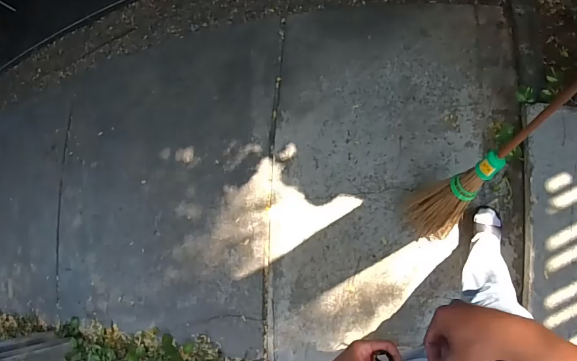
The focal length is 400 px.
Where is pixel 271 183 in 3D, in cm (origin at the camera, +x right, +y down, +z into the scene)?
(-7.2, 1.3, 168.4)

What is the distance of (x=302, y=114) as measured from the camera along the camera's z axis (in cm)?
171.9

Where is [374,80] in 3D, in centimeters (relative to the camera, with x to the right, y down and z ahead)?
(34.1, -42.7, 162.1)

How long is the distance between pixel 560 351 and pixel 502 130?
3.988 ft

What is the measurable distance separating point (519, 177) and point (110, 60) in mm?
2197

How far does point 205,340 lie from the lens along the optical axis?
166.2 cm

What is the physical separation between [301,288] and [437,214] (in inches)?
24.55

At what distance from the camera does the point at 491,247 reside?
1176mm

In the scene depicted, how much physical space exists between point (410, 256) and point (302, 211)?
0.465 meters

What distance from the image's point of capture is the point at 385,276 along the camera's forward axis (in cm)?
145.9

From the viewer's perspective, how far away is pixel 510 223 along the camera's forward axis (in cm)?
133.0

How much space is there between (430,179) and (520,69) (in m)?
0.606

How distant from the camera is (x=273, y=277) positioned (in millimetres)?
1615

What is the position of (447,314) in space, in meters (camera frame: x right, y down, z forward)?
(0.190, 0.158, 0.435)

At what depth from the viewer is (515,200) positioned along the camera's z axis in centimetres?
132.0

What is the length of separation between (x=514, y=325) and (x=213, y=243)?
148.2 cm

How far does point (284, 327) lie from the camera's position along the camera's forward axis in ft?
5.077

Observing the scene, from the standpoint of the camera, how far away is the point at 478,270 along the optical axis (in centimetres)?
109.0
